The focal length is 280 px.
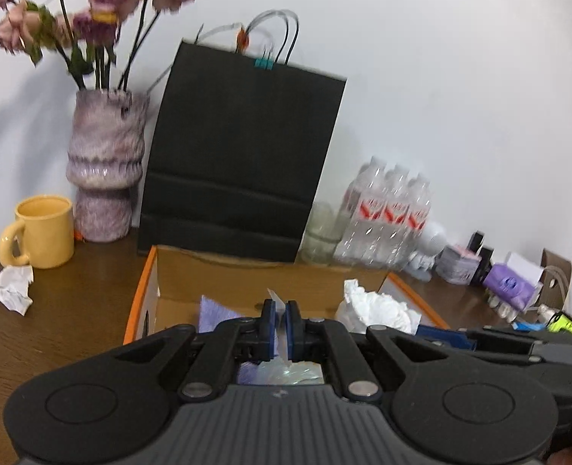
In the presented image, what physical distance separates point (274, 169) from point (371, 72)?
1.004 feet

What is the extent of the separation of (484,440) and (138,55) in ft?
1.931

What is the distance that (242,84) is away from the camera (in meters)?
0.363

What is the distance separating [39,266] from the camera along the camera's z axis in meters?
0.279

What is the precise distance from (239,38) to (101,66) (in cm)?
21.2

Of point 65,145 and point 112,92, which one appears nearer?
point 112,92

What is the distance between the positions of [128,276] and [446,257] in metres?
0.722

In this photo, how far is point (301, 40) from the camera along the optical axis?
43.9 centimetres

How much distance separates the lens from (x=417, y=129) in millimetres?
554

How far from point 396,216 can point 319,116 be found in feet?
0.924

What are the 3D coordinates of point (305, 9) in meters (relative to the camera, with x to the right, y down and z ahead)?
(0.038, -0.421, 0.412)

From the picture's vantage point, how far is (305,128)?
1.302ft

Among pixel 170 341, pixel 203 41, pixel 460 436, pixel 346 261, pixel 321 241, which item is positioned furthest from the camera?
pixel 346 261

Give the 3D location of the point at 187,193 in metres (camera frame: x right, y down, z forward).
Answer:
(-0.145, -0.057, 0.398)

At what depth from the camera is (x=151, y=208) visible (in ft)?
1.278

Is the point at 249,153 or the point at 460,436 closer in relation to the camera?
the point at 460,436

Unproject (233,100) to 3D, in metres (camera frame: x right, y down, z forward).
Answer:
(-0.074, -0.188, 0.368)

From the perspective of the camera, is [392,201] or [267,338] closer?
[267,338]

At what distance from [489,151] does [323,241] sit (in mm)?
551

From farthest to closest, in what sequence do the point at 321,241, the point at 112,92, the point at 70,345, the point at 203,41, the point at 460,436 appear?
the point at 321,241, the point at 203,41, the point at 112,92, the point at 70,345, the point at 460,436

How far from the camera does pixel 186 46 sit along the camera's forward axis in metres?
0.321

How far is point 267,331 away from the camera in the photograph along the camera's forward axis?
101 mm

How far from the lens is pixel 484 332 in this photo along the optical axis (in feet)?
0.531
